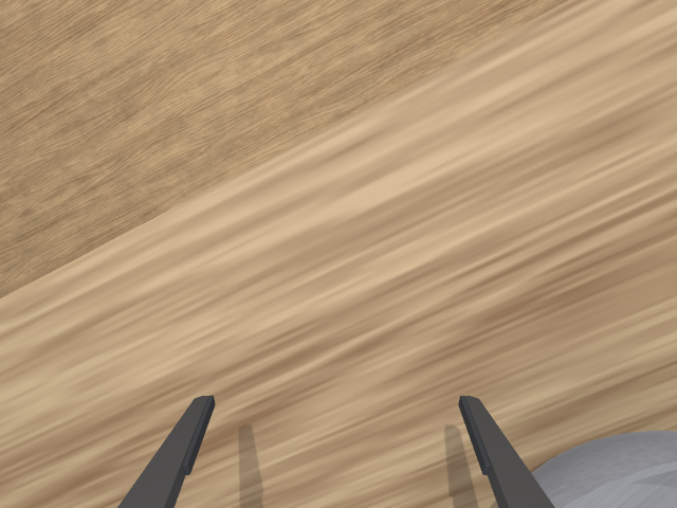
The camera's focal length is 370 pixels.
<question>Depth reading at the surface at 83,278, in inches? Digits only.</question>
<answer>5.3</answer>
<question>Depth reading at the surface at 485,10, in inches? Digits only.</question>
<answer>35.9</answer>
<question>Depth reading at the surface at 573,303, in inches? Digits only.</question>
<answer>5.4</answer>
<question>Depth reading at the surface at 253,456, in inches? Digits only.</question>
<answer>6.1</answer>
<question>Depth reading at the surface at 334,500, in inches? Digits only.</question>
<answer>6.3</answer>
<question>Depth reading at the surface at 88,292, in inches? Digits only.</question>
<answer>5.3</answer>
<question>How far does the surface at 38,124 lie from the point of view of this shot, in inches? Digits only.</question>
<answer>38.6</answer>
